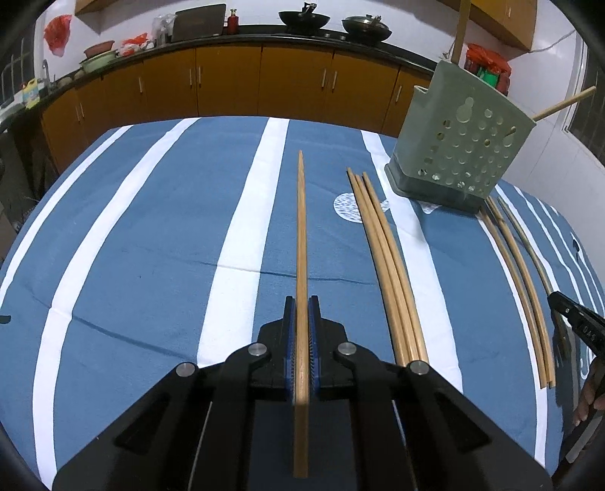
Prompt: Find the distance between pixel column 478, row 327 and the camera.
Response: 13.2 cm.

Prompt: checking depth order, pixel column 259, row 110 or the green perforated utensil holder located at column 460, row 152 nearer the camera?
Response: The green perforated utensil holder located at column 460, row 152.

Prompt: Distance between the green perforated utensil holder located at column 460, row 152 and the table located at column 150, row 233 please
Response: 27.6 cm.

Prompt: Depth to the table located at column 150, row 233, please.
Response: 14.8 cm.

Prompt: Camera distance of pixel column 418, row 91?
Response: 16.1 cm.

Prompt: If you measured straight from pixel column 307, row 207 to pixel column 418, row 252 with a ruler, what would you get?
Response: 9.8 cm.

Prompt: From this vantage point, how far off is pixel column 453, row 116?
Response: 14.3 cm.

